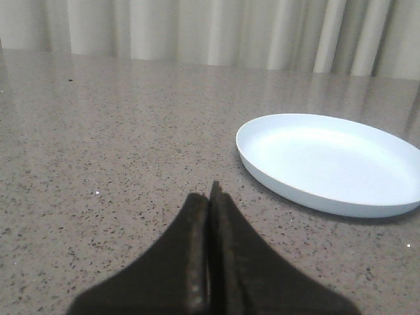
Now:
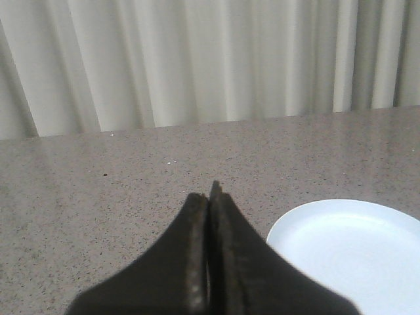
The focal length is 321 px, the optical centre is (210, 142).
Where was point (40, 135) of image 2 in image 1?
[3, 47]
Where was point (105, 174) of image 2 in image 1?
[69, 80]
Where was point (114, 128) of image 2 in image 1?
[86, 52]
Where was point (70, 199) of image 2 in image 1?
[26, 91]
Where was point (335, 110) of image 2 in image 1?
[315, 70]
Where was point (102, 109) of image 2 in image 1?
[76, 27]
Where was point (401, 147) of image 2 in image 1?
[376, 100]
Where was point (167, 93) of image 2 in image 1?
[149, 22]
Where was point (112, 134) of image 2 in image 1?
[83, 58]
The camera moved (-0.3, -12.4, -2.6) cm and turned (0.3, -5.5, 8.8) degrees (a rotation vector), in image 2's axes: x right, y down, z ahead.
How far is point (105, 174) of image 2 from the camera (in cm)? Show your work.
Match in image 1: (69, 80)
Lens distortion: small
Corrected for the turn = (69, 80) rotated by (-0.3, 5.5, -8.8) degrees = (97, 103)
Parallax in y = 103 - 174 = -71 px
Pixels from centre = 103 - 142 = -39 px
Depth = (focal length · move down - pixels from centre · move ahead) / parallax = (321 · (-12.4) - (-39) · (-2.6)) / (-71) = (-3980.4 - 101.4) / (-71) = -4081.8 / (-71) = 57.5 cm
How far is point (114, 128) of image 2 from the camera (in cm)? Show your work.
Match in image 1: (86, 52)
Lens distortion: small
Corrected for the turn = (86, 52) rotated by (-0.3, 5.5, -8.8) degrees = (109, 74)
Parallax in y = 74 - 128 = -54 px
Pixels from centre = 74 - 142 = -68 px
Depth = (focal length · move down - pixels from centre · move ahead) / parallax = (321 · (-12.4) - (-68) · (-2.6)) / (-54) = (-3980.4 - 176.8) / (-54) = -4157.2 / (-54) = 77.0 cm
